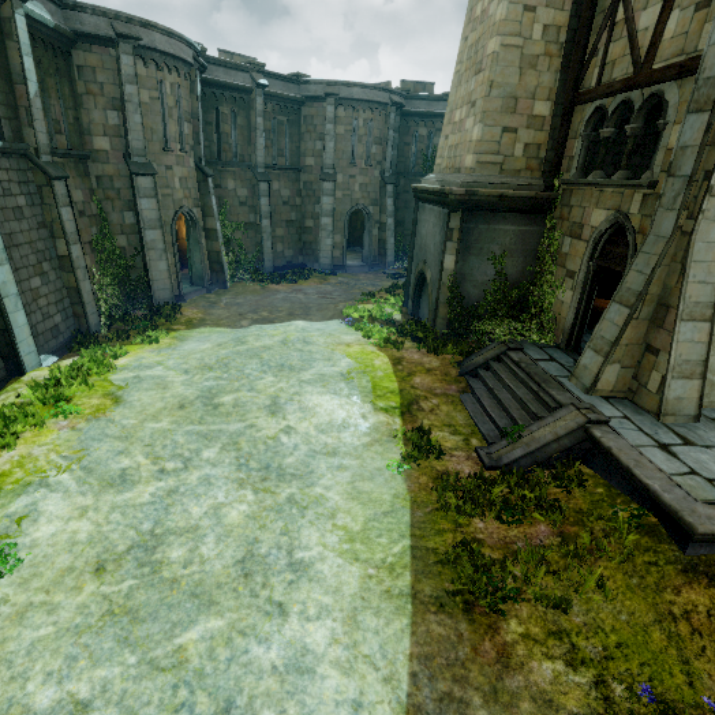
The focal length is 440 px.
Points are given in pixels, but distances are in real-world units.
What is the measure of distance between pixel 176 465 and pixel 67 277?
929cm

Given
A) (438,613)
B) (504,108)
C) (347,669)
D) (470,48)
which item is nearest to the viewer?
(347,669)

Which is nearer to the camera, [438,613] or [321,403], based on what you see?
[438,613]

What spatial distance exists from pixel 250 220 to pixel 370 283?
7.58 meters

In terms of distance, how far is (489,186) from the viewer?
12.9 metres

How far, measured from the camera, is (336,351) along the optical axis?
13.5 m

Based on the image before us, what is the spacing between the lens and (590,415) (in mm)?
8889

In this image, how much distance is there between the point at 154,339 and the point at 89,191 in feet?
21.4

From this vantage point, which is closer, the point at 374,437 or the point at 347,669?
the point at 347,669

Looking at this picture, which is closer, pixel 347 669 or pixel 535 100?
pixel 347 669

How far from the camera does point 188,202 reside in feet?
62.8

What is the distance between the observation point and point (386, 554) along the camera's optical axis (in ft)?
22.4

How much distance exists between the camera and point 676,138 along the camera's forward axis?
29.5 ft

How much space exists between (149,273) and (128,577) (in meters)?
14.0

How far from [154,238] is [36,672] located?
15604mm

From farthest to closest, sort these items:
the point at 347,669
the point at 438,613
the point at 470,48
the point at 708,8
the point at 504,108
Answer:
1. the point at 470,48
2. the point at 504,108
3. the point at 708,8
4. the point at 438,613
5. the point at 347,669

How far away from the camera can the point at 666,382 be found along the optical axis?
8.83m

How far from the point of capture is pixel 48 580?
573cm

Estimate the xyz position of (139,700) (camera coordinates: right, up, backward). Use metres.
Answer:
(-2.38, -3.74, -4.66)

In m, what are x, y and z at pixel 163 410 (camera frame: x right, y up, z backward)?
(-4.39, -1.17, -9.62)

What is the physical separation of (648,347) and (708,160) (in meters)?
3.54

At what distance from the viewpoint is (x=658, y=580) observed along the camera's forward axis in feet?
21.1

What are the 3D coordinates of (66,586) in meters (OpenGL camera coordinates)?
(-3.94, -3.08, -5.71)
